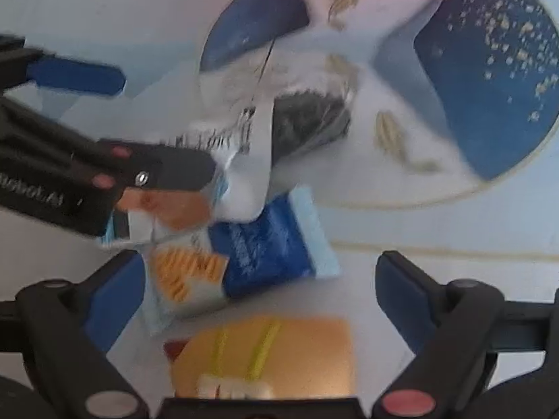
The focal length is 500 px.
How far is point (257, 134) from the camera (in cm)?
25.0
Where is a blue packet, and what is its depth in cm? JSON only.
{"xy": [218, 265], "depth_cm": 23.1}
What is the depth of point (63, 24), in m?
0.414
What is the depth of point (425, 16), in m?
0.321
